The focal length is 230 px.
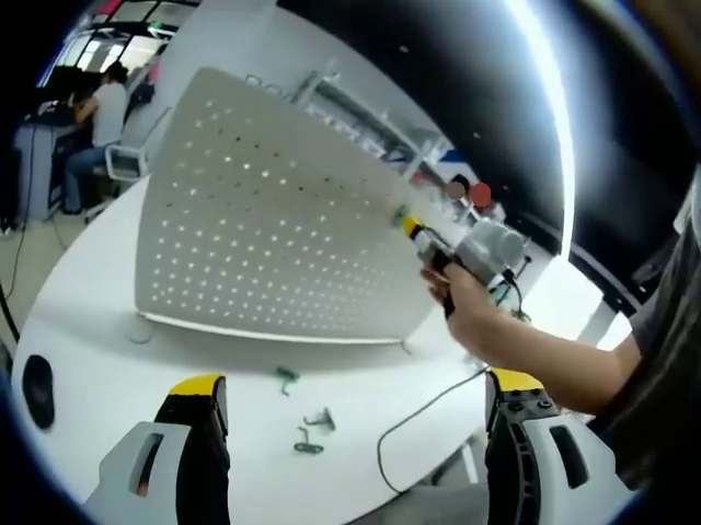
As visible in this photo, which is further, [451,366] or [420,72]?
[420,72]

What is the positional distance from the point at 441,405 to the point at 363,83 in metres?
3.148

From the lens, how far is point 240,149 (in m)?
0.219

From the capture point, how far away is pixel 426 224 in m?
0.434

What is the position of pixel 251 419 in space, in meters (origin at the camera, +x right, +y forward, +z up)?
(-0.145, 0.257, -0.217)

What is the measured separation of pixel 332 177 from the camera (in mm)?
295

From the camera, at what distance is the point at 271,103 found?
0.202 m

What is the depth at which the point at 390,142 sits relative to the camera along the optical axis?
281.3cm

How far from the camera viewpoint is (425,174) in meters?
2.906

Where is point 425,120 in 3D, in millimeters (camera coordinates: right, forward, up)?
(1070, 2843, 2176)

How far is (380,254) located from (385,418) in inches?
12.83

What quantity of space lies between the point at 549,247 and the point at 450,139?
11.216 feet

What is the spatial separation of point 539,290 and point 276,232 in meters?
5.566

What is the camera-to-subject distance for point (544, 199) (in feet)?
9.389

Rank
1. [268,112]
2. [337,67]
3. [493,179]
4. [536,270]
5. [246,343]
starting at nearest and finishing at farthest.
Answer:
[268,112] < [246,343] < [337,67] < [493,179] < [536,270]

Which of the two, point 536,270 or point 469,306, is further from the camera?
point 536,270

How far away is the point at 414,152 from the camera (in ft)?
8.309

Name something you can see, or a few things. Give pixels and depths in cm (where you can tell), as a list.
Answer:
- white perforated mounting plate (264,230): 29.5 cm
- white table (99,284)
- dark cable (420,411)
